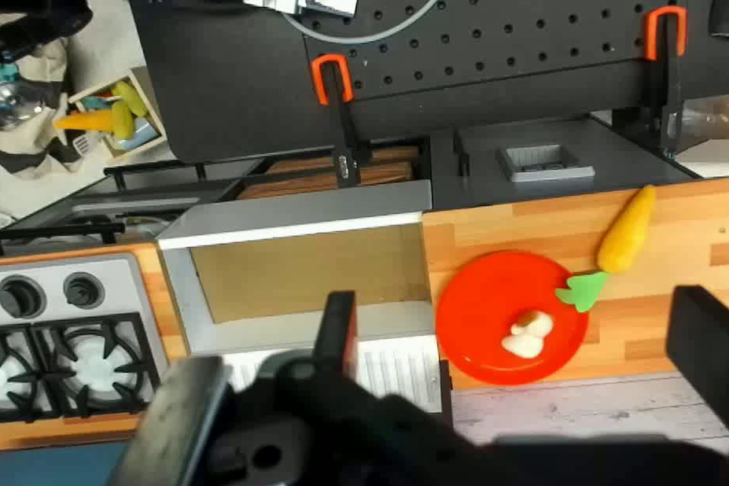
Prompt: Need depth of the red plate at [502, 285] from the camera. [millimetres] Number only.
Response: 702

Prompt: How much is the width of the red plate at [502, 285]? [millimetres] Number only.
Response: 187

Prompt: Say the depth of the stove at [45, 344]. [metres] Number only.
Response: 0.762

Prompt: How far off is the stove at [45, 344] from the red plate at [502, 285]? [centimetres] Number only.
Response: 60.4

